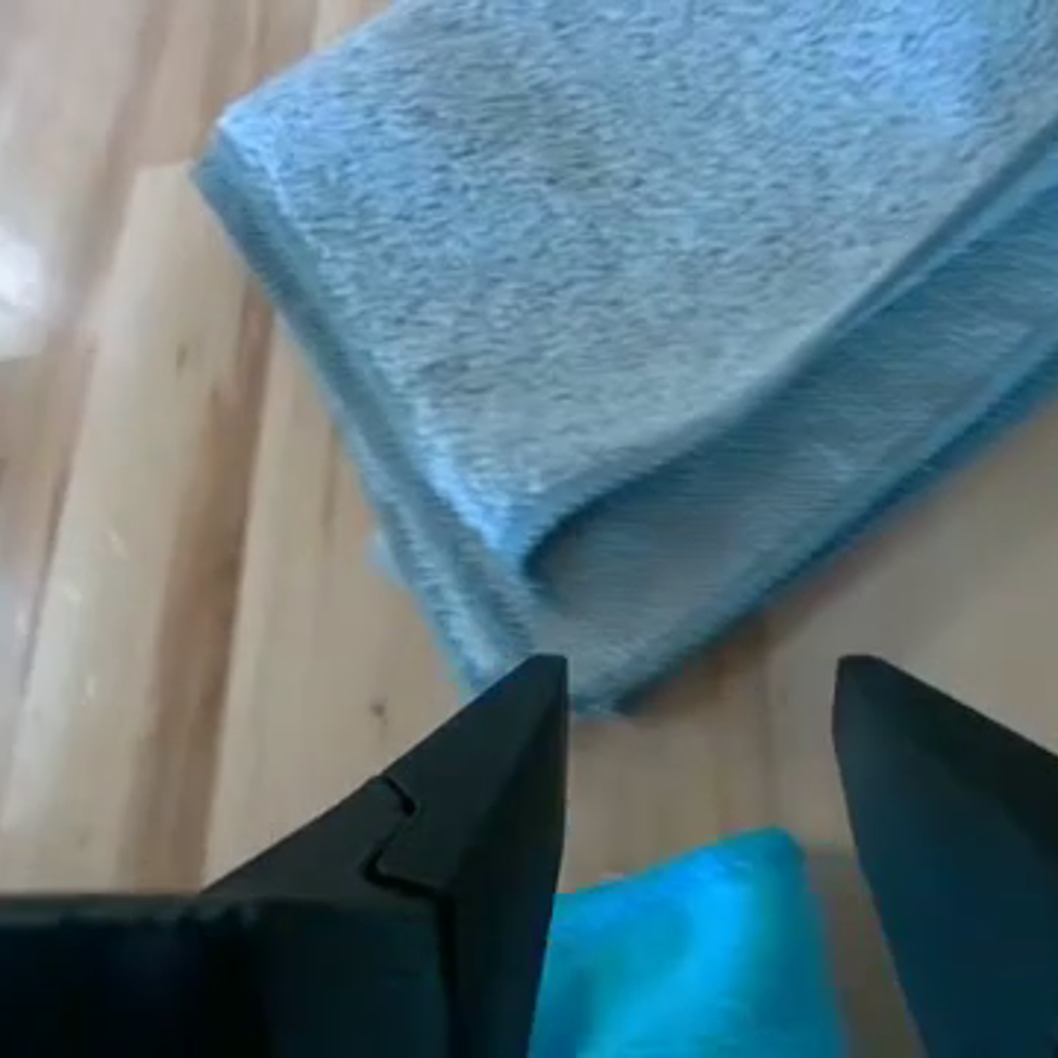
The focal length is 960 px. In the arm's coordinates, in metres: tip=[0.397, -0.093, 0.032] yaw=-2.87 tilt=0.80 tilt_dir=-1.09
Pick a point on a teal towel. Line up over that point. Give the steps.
Teal towel: at (692, 251)
Where the gripper would land: (753, 771)
Gap right in the picture ≈ -0.004 m
Gap up in the picture ≈ 0.088 m
Picture right, in the arm's axes = (cos(yaw), sin(yaw)) = (cos(-2.87), sin(-2.87)) = (-0.963, -0.268)
Picture up, in the arm's axes = (-sin(yaw), cos(yaw)) = (0.268, -0.963)
Move = gap right × picture right + gap up × picture up = -0.004 × (-0.963, -0.268) + 0.088 × (0.268, -0.963) = (0.027, -0.084) m
Goal = tip + move = (0.397, -0.093) + (0.027, -0.084) = (0.424, -0.177) m
Distance to move = √(0.027² + (-0.084)²) = 0.088 m
Already lined up (within 0.02 m)? 0.088 ≥ 0.02, so no
